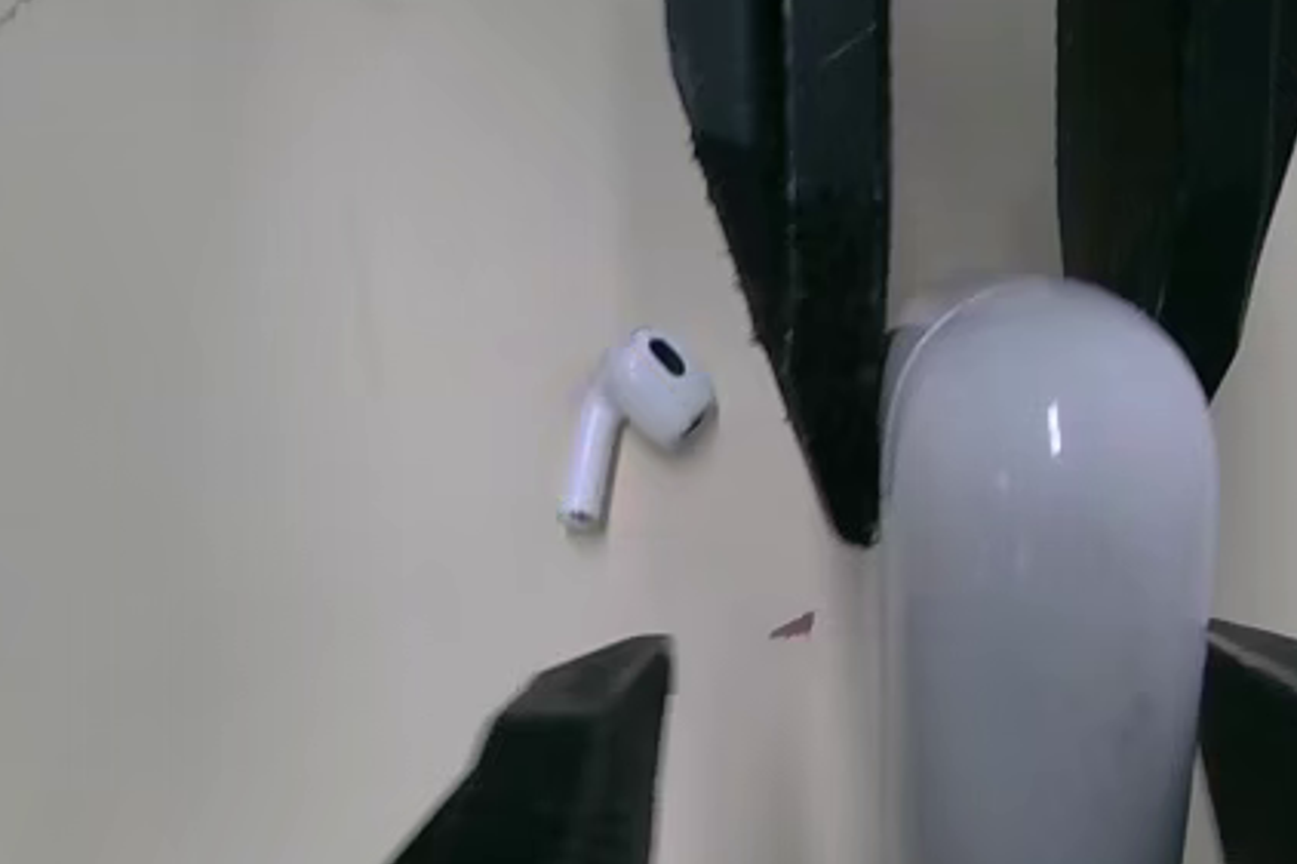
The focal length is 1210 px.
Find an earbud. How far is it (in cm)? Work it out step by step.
Location: (646, 388)
Opposite edges: (569, 472), (686, 359)
Size in pixels = sqrt((686 - 569)**2 + (472 - 359)**2) = 163 px
Physical size ~ 2.3 cm
Distance = focal length * physical size / size in pixels = 1210 * 2.3 / 163 = 17.1 cm
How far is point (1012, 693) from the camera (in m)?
0.083
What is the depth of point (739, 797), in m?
0.166
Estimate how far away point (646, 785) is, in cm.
9.2
